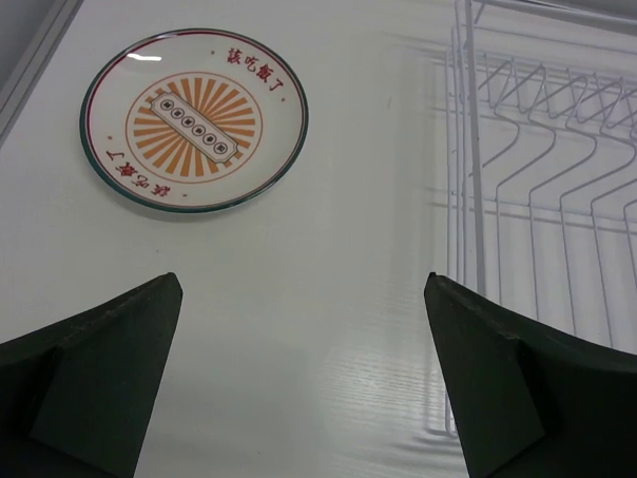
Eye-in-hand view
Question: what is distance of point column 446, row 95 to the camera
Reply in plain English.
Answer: The depth is 43.7 centimeters.

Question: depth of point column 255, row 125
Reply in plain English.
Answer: Point column 255, row 125 sits about 39.6 centimeters away.

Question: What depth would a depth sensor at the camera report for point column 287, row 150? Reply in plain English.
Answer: Estimated at 38.7 centimeters.

